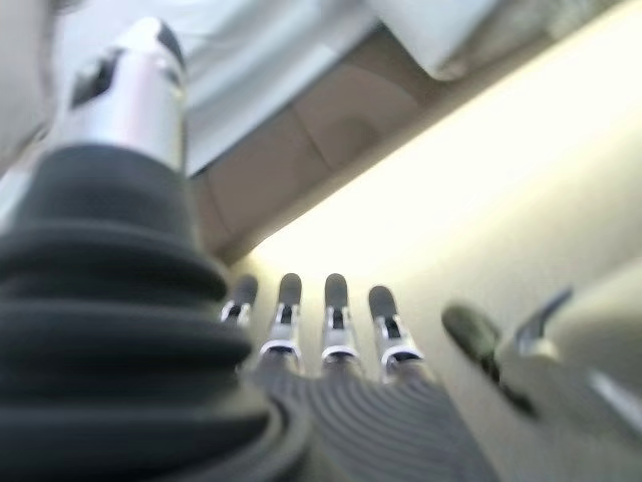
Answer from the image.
Could you check if point x=268, y=78 is closer to the camera than 42 cm?

Nope

Let me know the depth of point x=224, y=33. Use a full sentence.

In camera coordinates, point x=224, y=33 has a depth of 50 cm.

Along the viewing direction, how far away is point x=340, y=157? Use a full sentence.

The z-distance from the camera to point x=340, y=157 is 53 cm.

What's the depth of point x=232, y=253 in this frame? Use a full sentence.

The estimated depth of point x=232, y=253 from the camera is 62 cm.

Checking: how far is point x=321, y=189 from point x=340, y=157? Use a full sentence.

The distance separating point x=321, y=189 and point x=340, y=157 is roughly 7 cm.

Point x=199, y=192 — depth? Use a full sentence.

From the lens, point x=199, y=192 is about 61 cm away.

Depth reading at point x=207, y=219? Use a full sentence.

The picture puts point x=207, y=219 at a depth of 59 cm.

